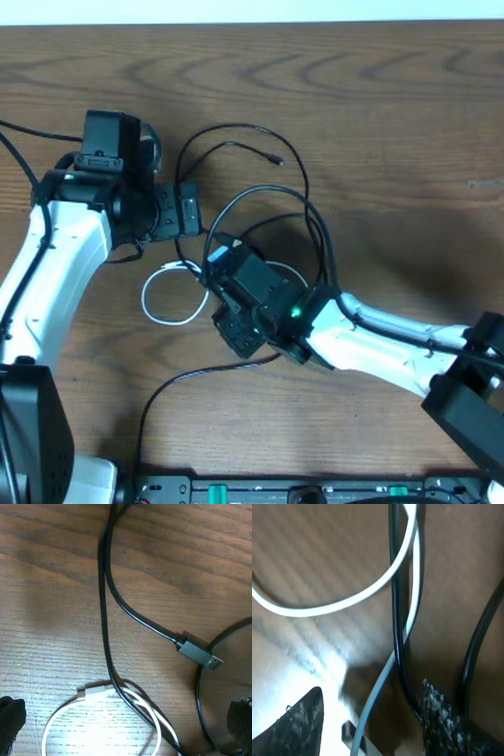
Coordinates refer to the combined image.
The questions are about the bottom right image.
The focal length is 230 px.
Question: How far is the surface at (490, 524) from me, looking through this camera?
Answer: It's about 101 mm away.

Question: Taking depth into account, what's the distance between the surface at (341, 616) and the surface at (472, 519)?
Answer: My estimate is 74 mm.

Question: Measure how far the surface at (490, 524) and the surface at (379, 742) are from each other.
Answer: Around 111 mm.

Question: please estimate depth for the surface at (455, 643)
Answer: Roughly 102 mm from the viewpoint.

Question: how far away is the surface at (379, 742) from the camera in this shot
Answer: Depth: 107 mm.

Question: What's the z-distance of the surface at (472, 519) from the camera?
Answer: About 102 mm.

